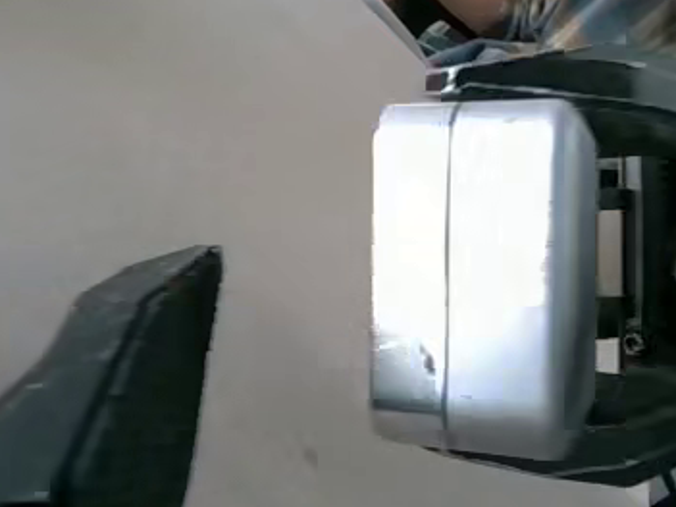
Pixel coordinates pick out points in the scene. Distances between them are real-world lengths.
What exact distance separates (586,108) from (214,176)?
225 millimetres

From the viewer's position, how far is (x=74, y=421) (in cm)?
6.6

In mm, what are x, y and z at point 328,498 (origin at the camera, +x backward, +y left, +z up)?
(-253, 2, -80)

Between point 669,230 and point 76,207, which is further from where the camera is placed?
point 76,207

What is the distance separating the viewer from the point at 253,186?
13.14 inches

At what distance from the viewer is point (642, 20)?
2.776ft

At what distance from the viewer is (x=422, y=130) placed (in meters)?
0.101

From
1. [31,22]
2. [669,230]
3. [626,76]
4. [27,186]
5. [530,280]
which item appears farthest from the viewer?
[31,22]

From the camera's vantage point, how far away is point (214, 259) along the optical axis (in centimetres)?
9.7

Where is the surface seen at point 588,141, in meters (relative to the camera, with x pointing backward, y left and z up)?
(-0.094, -0.032, 0.014)

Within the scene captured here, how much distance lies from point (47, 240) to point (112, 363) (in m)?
0.186

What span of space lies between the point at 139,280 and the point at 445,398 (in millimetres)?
40

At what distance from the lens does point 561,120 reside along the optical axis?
0.092 meters

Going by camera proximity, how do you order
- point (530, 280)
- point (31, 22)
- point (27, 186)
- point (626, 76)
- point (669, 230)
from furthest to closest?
point (31, 22) → point (27, 186) → point (669, 230) → point (626, 76) → point (530, 280)

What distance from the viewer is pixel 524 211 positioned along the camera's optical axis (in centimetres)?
9.2

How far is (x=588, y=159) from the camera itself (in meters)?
0.093

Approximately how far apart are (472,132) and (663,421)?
0.061 m

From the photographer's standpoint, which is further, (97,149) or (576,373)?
(97,149)

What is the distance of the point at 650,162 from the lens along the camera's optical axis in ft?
0.488

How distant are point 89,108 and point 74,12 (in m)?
0.062

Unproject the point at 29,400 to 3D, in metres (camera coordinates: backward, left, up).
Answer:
(-0.068, 0.027, -0.013)

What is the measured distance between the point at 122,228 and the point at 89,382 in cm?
20.4

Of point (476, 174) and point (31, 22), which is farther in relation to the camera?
point (31, 22)
